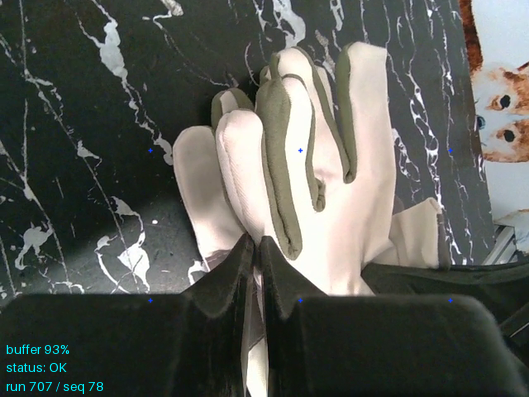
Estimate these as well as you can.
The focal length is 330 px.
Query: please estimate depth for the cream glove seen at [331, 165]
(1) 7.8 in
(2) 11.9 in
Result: (1) 7.8 in
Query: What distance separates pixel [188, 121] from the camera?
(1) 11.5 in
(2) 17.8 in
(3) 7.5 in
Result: (3) 7.5 in
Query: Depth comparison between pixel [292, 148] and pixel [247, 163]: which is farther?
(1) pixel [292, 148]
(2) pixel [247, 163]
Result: (1) pixel [292, 148]
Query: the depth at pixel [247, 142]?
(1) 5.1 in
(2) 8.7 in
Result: (1) 5.1 in
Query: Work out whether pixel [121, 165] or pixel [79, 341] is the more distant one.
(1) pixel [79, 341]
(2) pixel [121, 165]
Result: (2) pixel [121, 165]
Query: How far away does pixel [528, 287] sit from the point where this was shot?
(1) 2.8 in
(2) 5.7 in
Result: (2) 5.7 in
